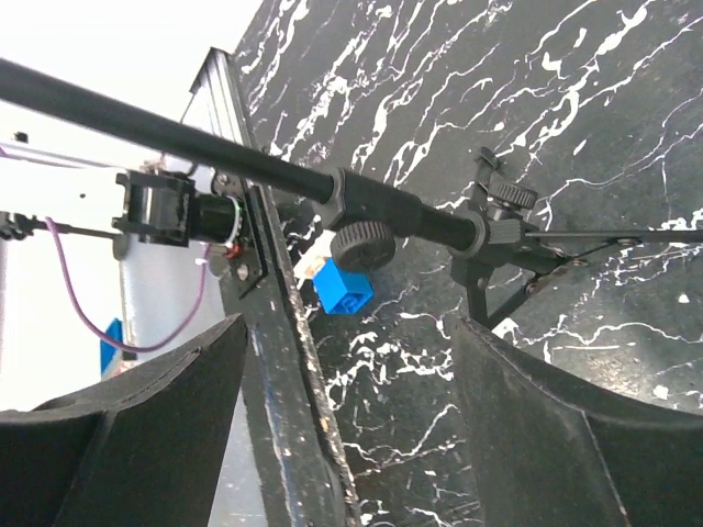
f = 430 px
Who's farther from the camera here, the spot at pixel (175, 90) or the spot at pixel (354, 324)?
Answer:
The spot at pixel (175, 90)
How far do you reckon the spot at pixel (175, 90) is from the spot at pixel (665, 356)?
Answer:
Around 0.764 m
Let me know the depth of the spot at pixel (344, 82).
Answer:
Around 0.433 m
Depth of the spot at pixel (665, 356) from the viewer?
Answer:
Around 0.218 m
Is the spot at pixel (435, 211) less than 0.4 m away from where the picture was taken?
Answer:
Yep
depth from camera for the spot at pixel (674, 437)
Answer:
Around 0.045 m
